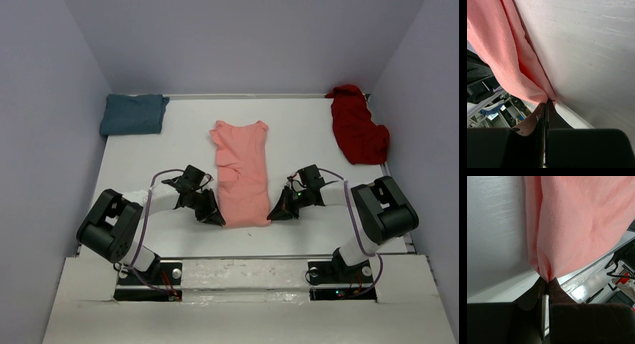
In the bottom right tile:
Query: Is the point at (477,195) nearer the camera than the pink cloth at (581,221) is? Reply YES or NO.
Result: YES.
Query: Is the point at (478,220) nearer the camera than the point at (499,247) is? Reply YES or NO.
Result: YES.
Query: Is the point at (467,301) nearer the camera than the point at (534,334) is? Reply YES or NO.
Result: NO.
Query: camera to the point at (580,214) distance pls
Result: About 115 mm.
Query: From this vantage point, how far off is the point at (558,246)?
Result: Somewhere near 110 mm.
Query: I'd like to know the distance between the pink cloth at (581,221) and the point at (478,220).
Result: The distance is about 81 mm.
